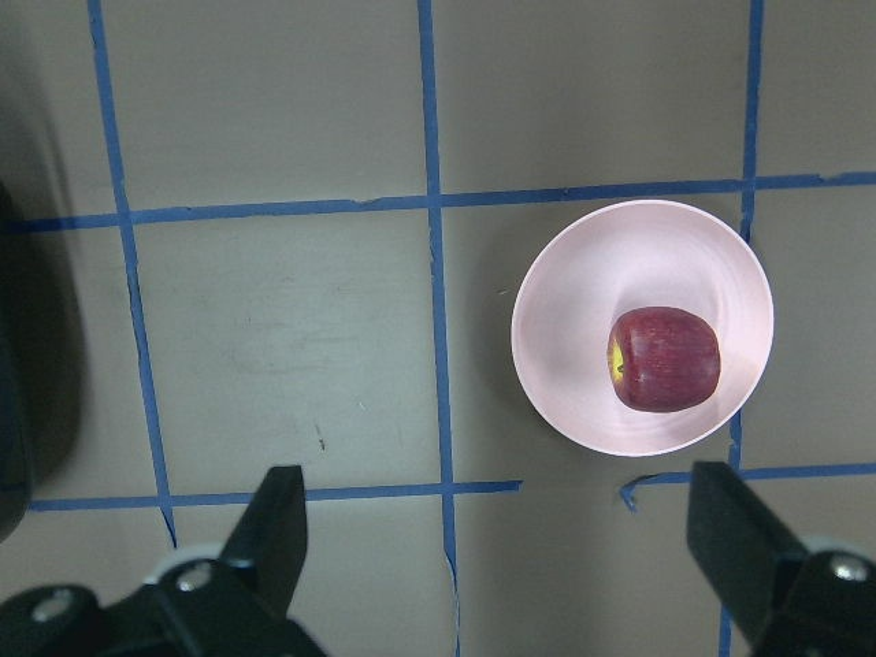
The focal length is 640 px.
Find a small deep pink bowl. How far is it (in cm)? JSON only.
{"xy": [634, 253], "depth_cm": 49.1}
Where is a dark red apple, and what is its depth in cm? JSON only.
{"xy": [664, 356], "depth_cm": 43.3}
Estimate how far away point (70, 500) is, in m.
0.539
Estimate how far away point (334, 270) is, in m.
0.500
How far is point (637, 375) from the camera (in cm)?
43.9
